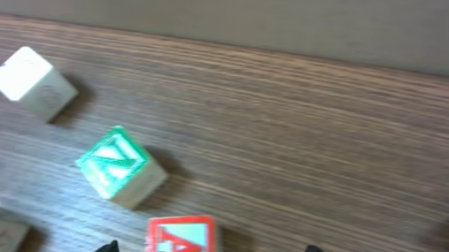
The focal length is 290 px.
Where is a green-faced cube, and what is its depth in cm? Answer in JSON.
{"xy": [123, 172], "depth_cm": 14.3}
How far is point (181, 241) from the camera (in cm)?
12.6
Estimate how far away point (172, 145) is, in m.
0.177
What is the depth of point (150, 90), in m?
0.195
